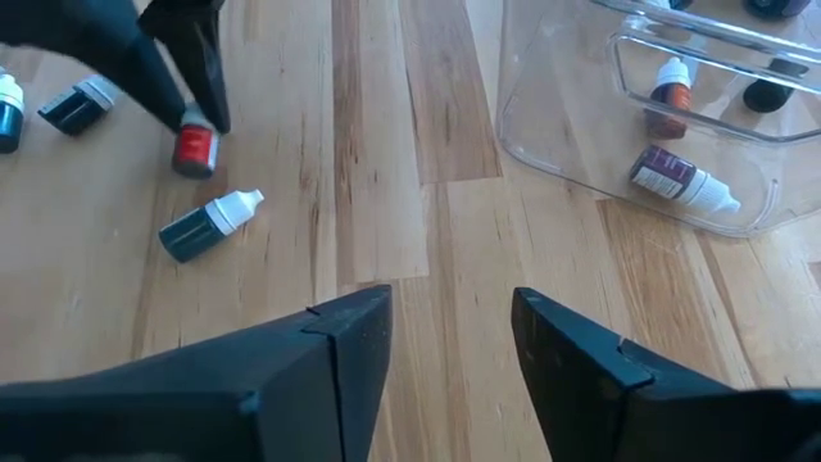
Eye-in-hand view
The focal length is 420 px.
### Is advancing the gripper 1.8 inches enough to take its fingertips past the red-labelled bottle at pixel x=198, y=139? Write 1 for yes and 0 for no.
0

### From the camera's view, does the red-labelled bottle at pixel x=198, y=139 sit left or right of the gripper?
left

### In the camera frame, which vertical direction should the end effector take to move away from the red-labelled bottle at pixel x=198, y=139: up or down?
down

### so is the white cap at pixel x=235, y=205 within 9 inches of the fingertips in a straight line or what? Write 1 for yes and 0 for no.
1

